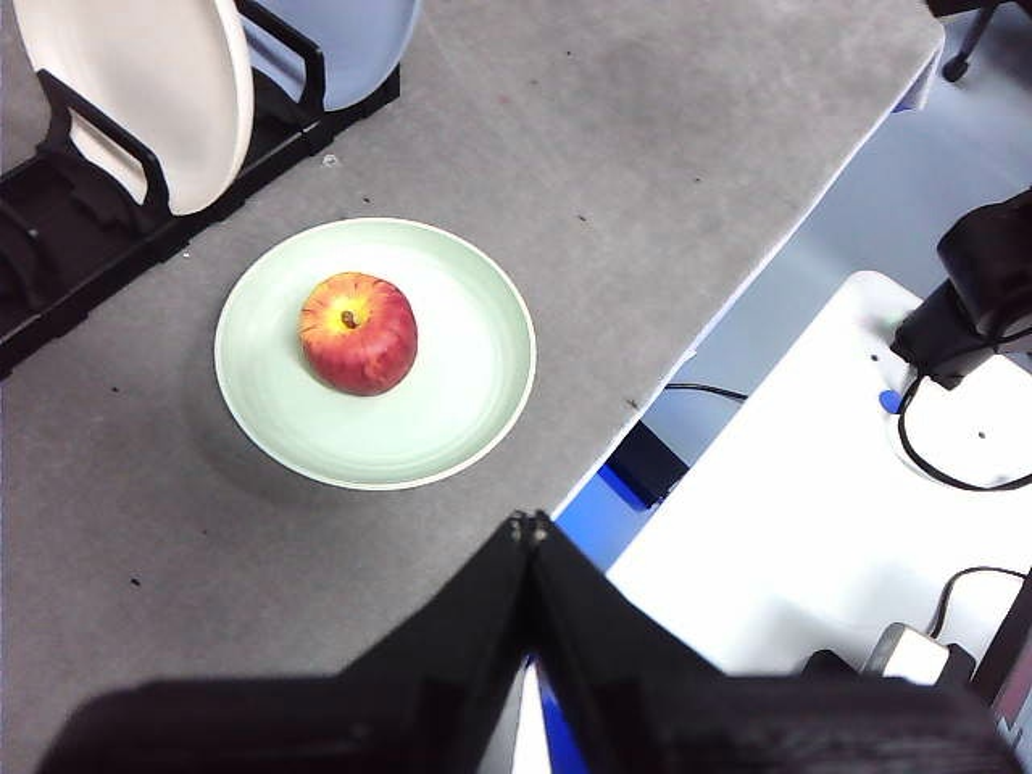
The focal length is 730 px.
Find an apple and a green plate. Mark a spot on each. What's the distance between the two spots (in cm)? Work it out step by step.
Apple: pixel (357, 326), depth ≈ 42.8 cm
Green plate: pixel (410, 436), depth ≈ 46.4 cm
Gap across the image ≈ 7.1 cm
Depth gap = 46.4 - 42.8 = 3.6 cm
Straight-line distance = √(gap across the image² + depth gap²) = √(7.1² + 3.6²) = 8.0 cm
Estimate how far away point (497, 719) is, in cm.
9.5
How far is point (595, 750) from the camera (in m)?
0.074
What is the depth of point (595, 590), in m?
0.098
